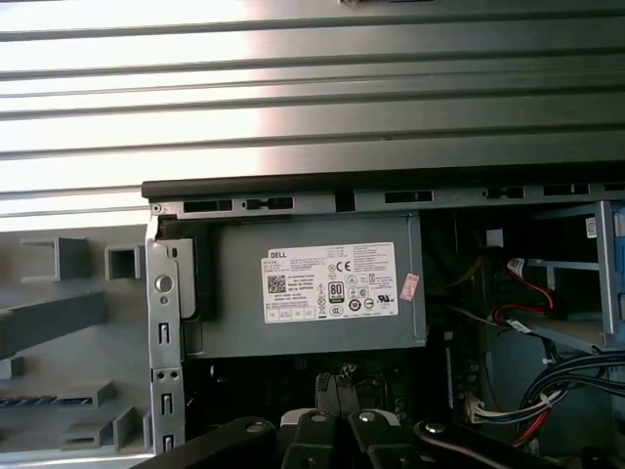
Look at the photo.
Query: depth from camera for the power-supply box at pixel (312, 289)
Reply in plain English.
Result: From where the picture was taken, the power-supply box at pixel (312, 289) is about 22.4 centimeters away.
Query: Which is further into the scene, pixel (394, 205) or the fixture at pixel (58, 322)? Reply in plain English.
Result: Of pixel (394, 205) and the fixture at pixel (58, 322), the one farther from the camera is the fixture at pixel (58, 322).
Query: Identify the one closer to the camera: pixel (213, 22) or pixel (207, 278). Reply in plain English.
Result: Looking at pixel (213, 22) and pixel (207, 278), the camera sits closer to pixel (207, 278).
